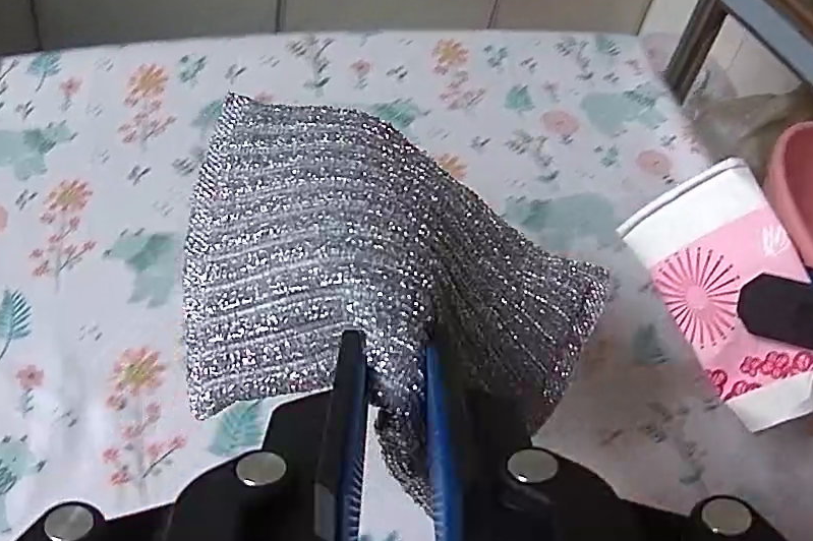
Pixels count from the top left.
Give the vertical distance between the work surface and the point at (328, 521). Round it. It's 12 cm up.
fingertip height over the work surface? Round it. I'd estimate 9 cm.
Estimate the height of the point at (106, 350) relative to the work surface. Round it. Its height is 0 cm.
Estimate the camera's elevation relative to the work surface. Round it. It's 21 cm up.
